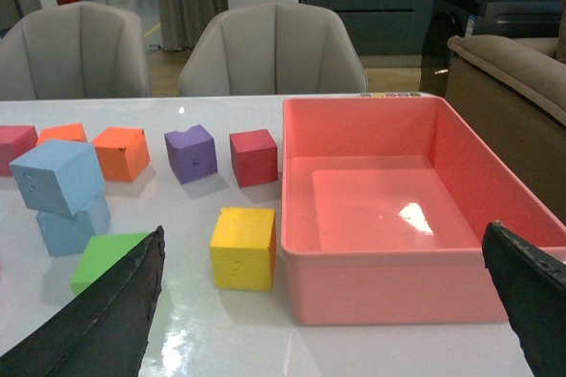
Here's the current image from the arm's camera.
Aligning the TCP with the yellow cube at (x=242, y=246) requires a shift to the left.
Per the wrist feed, pointing the jaws at the yellow cube at (x=242, y=246) needs a move down.
The approach-axis offset between the TCP and the yellow cube at (x=242, y=246) is 20.2cm.
